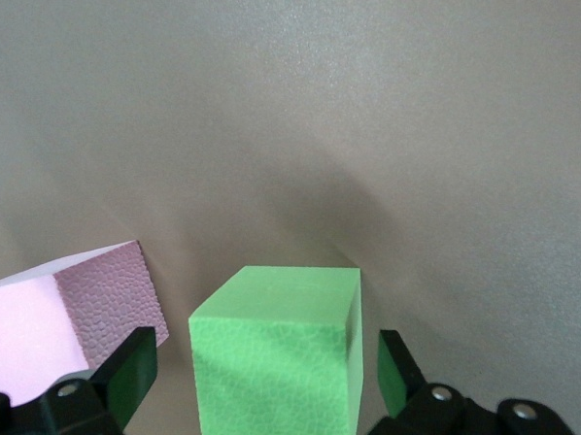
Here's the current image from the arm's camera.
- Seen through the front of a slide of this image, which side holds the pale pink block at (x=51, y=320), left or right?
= left
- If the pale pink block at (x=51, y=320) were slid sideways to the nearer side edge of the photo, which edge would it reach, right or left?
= left
